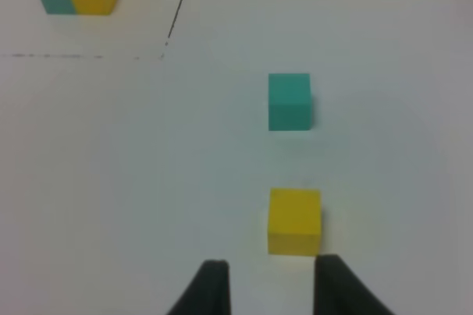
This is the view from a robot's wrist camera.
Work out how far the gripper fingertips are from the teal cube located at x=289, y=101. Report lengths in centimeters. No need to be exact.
About 31 centimetres
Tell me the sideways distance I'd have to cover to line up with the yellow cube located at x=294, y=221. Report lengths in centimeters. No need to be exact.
3 centimetres right
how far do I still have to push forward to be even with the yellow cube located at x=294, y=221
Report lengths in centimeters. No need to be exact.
About 20 centimetres
